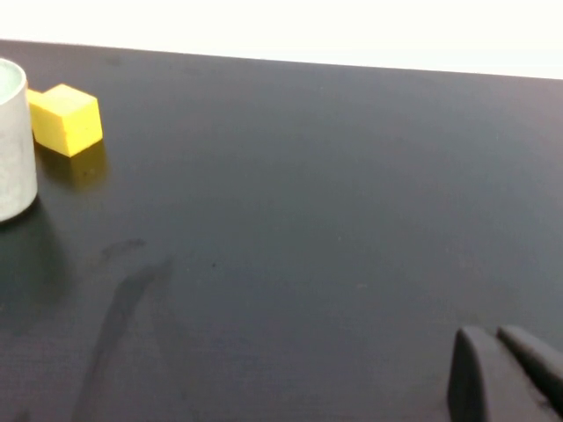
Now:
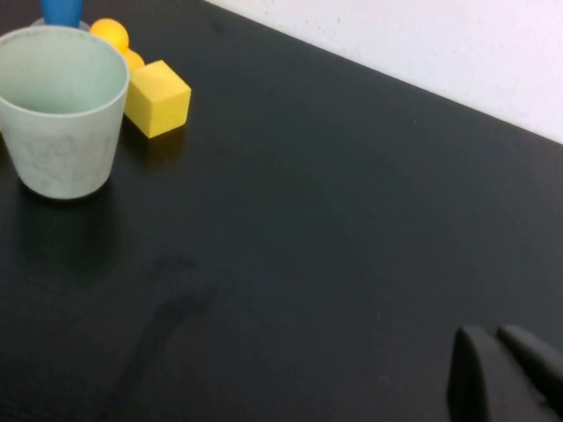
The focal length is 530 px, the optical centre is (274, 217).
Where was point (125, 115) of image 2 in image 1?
[40, 144]
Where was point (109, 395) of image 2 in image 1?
[87, 374]
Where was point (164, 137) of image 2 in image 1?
[85, 154]
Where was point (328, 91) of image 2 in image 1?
[234, 83]
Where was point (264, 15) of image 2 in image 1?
[155, 44]
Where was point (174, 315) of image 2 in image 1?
[136, 288]
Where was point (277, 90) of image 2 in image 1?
[185, 92]
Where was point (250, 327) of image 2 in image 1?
[218, 279]
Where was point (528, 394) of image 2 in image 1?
on the gripper
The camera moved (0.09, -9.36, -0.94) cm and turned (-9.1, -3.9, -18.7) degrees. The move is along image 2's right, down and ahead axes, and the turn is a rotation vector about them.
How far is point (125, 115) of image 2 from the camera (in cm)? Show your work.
Match in image 1: (40, 144)
Lens distortion: small
Without the rotation = (40, 144) rotated by (9.1, 3.9, 18.7) degrees = (122, -8)
Parallax in y = -8 - 115 = -123 px
Pixels from centre = -8 - 217 = -225 px
Depth = (focal length × move down - pixels from centre × move ahead) / parallax = (530 × (-9.36) - (-225) × (-0.94)) / (-123) = (-4960.8 - 211.5) / (-123) = -5172.3 / (-123) = 42.1 cm
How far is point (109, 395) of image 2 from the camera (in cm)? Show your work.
Match in image 1: (87, 374)
Lens distortion: small
Without the rotation = (87, 374) rotated by (9.1, 3.9, 18.7) degrees = (105, 226)
Parallax in y = 226 - 395 = -169 px
Pixels from centre = 226 - 217 = 9 px
Depth = (focal length × move down - pixels from centre × move ahead) / parallax = (530 × (-9.36) - 9 × (-0.94)) / (-169) = (-4960.8 - (-8.46)) / (-169) = -4952.34 / (-169) = 29.3 cm
